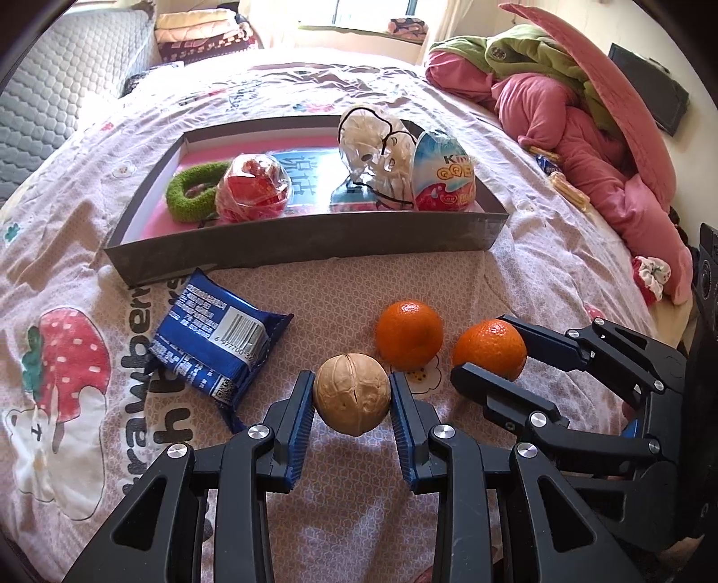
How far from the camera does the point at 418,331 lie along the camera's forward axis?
0.139 m

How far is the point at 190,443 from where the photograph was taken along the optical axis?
0.108 meters

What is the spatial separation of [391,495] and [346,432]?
0.044 meters

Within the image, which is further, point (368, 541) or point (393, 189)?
point (393, 189)

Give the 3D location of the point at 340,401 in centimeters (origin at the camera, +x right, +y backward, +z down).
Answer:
(-0.5, -10.1, 3.5)

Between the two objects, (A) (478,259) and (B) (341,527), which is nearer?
(B) (341,527)

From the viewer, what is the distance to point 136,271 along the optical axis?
14.6 cm

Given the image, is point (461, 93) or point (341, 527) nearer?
point (341, 527)

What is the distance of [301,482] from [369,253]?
14.9cm

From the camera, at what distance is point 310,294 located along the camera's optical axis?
16.6cm

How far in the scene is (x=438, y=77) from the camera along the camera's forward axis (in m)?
0.673

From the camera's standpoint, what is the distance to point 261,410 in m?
0.128

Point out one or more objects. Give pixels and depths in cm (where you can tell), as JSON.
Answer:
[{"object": "clear bag", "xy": [374, 152]}, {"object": "bedspread", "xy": [340, 287], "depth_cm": 17.2}, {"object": "egg-shaped toy pack", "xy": [444, 172], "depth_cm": 16.2}]

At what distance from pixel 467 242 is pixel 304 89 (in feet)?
1.684

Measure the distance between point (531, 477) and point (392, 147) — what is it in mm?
247

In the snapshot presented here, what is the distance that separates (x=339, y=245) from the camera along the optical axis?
177 millimetres

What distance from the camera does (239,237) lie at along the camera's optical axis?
0.152 m

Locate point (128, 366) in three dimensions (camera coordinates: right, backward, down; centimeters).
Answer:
(-13.1, -11.8, 3.4)
